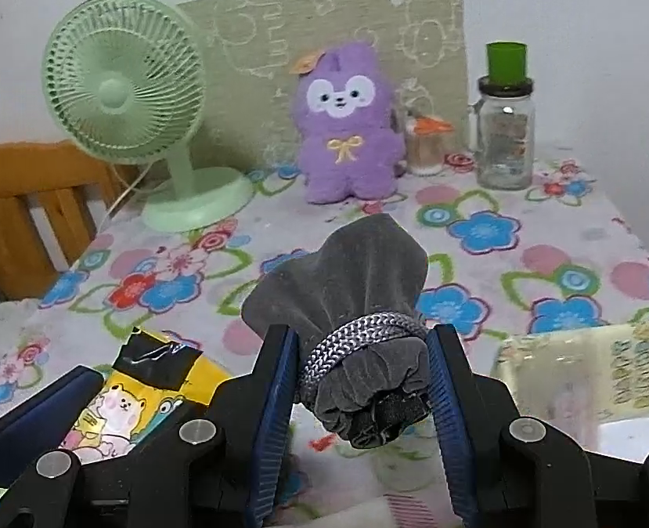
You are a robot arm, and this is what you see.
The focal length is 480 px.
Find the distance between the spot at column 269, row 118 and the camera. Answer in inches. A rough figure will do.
29 inches
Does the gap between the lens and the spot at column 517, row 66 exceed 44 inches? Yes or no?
no
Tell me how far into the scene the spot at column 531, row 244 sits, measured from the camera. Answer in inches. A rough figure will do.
19 inches
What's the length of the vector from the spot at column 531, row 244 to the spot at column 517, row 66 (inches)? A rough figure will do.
9 inches
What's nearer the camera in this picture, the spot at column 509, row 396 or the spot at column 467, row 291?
the spot at column 509, row 396
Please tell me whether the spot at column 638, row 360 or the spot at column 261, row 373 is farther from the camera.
the spot at column 638, row 360
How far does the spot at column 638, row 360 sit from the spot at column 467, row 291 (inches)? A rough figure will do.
8 inches
